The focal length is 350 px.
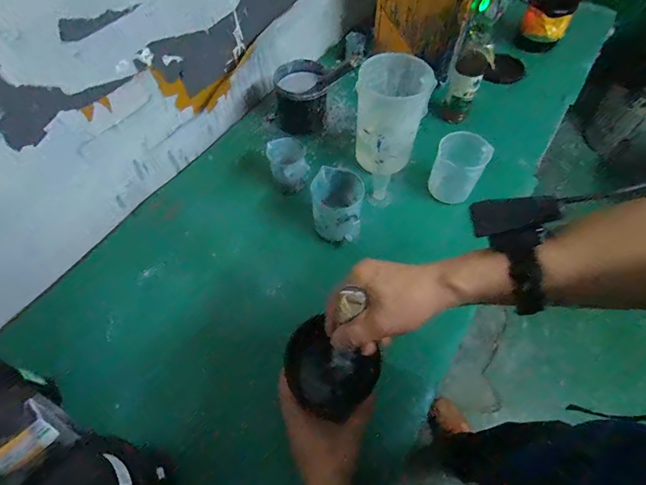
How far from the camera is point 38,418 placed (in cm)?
46.1

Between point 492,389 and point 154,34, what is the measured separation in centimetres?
78.9

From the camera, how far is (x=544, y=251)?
0.980 ft

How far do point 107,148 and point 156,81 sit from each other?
15.3 centimetres

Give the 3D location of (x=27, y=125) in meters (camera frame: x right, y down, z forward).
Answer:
(-0.441, -0.174, 0.528)

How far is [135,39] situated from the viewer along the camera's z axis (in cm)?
59.5

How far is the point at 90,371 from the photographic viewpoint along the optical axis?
0.55 m

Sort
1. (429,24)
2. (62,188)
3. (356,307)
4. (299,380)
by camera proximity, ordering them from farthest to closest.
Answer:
(429,24), (62,188), (299,380), (356,307)

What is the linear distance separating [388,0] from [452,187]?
530 millimetres

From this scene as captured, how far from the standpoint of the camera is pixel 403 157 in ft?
2.31

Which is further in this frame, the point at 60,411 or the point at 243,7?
the point at 243,7

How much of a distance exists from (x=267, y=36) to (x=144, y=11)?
32.7 centimetres

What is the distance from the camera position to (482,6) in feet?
2.72

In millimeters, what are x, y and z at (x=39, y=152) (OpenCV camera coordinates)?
(-453, -143, 565)

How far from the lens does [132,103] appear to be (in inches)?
25.30

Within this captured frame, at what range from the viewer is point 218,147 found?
2.605ft

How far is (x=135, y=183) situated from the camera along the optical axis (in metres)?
0.73

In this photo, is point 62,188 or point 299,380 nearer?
point 299,380

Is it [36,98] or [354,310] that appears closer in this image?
[354,310]

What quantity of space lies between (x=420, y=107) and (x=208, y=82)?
455mm

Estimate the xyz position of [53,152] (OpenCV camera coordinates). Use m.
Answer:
(-0.443, -0.149, 0.582)

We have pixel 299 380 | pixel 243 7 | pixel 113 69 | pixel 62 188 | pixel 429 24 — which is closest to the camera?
pixel 299 380

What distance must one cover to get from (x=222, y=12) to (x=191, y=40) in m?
0.09
